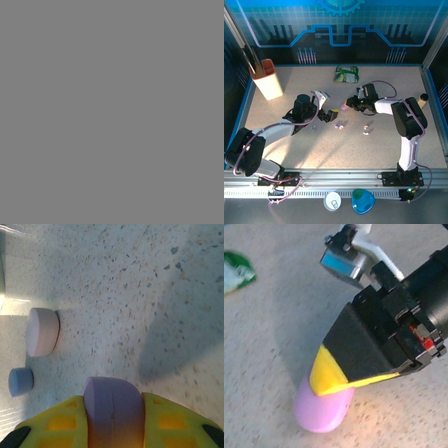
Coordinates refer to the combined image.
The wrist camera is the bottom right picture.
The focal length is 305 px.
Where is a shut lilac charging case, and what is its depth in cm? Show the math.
Pixel: (322, 407)
Edges: (295, 399), (346, 414)
Size in pixels = sqrt((346 - 295)^2 + (414 - 399)^2) = 53 px
Real size ≈ 4.3 cm
Depth = focal length * real size / size in pixels = 305 * 4.3 / 53 = 24.7 cm
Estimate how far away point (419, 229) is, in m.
0.529
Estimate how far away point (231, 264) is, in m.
0.383
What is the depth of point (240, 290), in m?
0.372
